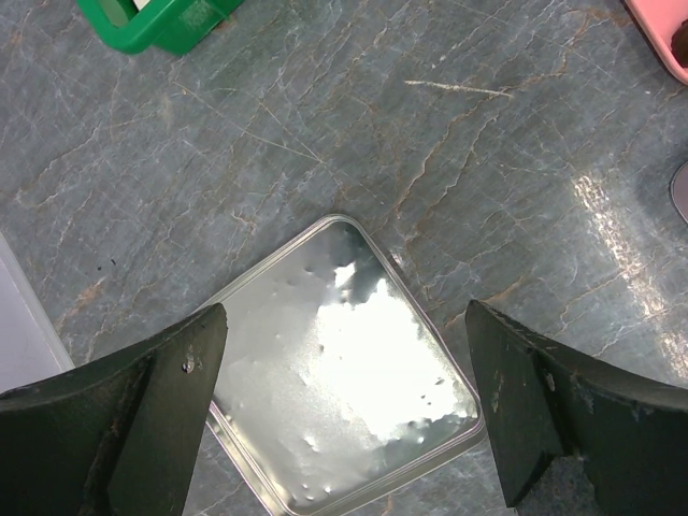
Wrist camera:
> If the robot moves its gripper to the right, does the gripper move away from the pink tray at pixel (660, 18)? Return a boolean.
false
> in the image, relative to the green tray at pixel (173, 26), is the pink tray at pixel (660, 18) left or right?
right
